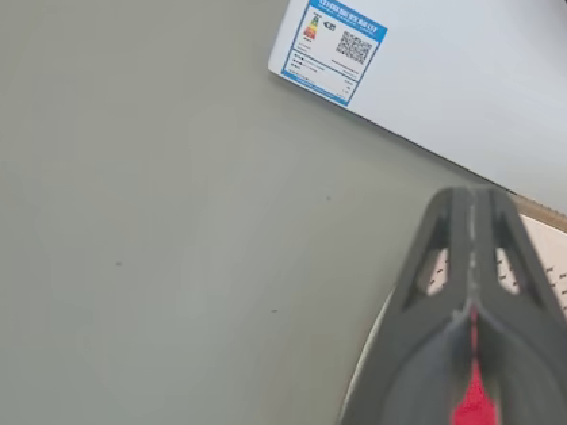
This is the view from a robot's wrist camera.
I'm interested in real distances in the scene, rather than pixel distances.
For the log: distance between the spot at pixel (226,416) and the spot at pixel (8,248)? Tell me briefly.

I'd say 191 millimeters.

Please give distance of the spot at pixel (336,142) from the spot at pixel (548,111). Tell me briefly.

Straight line: 202 millimeters.

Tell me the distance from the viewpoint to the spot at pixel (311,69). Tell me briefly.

Depth: 599 millimeters.

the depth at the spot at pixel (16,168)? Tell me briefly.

It's roughly 564 millimeters from the lens.

